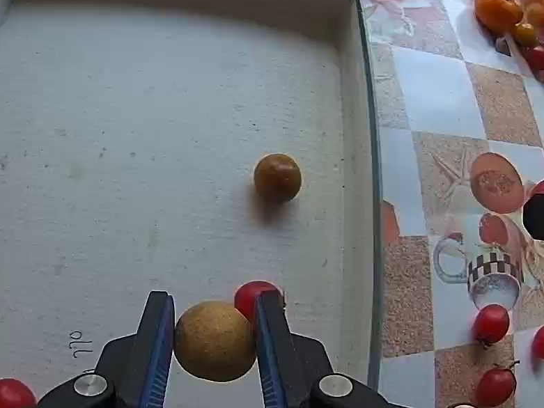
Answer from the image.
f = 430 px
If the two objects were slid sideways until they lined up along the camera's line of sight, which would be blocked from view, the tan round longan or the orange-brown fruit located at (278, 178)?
the orange-brown fruit
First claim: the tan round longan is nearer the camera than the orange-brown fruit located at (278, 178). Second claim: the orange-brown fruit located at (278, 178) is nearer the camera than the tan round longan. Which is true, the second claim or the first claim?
the first claim
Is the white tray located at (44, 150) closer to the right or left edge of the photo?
left
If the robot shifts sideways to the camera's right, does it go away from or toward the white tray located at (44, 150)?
away from
